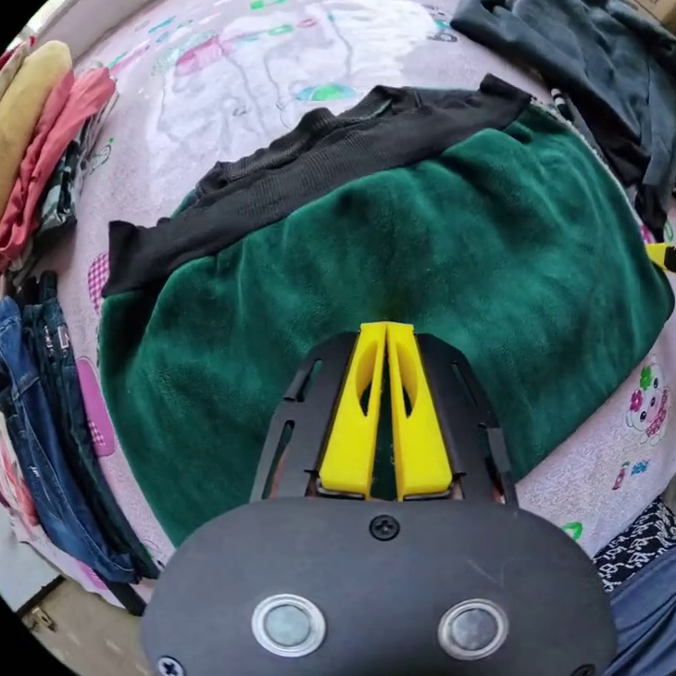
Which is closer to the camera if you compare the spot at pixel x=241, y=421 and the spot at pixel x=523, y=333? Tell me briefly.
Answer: The spot at pixel x=523, y=333 is nearer.
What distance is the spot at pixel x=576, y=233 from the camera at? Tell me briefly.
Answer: Looks like 133 millimetres.
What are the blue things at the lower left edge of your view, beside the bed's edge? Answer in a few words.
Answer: Folded denim clothes
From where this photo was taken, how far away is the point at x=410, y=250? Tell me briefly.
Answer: Close to 154 millimetres.
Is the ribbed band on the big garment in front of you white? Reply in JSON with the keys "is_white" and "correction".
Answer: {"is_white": false, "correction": "The ribbed band is black."}
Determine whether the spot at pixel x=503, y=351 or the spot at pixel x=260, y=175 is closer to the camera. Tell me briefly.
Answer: That would be the spot at pixel x=503, y=351.
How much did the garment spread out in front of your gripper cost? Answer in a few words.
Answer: Can't tell from the photo.
